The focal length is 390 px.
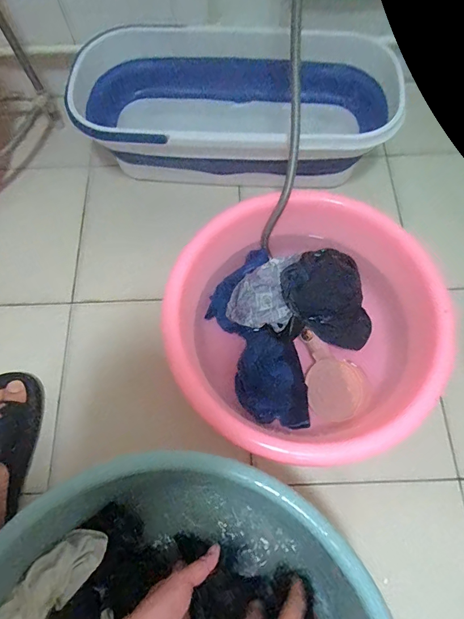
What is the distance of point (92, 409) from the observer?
2.116 feet

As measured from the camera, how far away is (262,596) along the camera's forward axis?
0.476 meters

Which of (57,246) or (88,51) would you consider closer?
(88,51)

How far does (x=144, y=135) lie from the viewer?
1.912 ft

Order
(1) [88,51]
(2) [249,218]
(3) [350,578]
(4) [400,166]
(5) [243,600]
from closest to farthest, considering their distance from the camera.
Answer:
(3) [350,578]
(5) [243,600]
(2) [249,218]
(1) [88,51]
(4) [400,166]

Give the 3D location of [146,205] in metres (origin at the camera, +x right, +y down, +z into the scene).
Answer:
(-0.183, -0.221, 0.834)

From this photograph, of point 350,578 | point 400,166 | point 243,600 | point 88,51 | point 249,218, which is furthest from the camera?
point 400,166

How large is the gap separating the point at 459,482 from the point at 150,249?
2.425ft

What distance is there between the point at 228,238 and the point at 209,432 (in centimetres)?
31.2

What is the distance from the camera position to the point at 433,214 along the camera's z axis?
0.787 m

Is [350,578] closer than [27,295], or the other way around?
[350,578]

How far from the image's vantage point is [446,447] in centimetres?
58.6

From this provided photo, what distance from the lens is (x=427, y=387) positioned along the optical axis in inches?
18.63

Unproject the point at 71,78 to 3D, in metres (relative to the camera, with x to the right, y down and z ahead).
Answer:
(-0.266, -0.384, 0.652)

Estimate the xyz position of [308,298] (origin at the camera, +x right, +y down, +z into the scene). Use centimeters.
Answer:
(11.7, -1.6, 59.9)

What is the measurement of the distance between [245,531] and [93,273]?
2.120 feet

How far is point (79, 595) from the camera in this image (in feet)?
1.476

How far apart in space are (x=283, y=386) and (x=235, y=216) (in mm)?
254

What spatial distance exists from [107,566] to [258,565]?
18.4cm

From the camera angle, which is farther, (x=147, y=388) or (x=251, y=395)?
(x=147, y=388)

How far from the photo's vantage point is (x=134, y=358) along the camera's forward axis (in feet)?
2.198

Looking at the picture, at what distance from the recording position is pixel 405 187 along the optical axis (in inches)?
31.02

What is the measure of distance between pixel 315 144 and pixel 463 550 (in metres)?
0.592
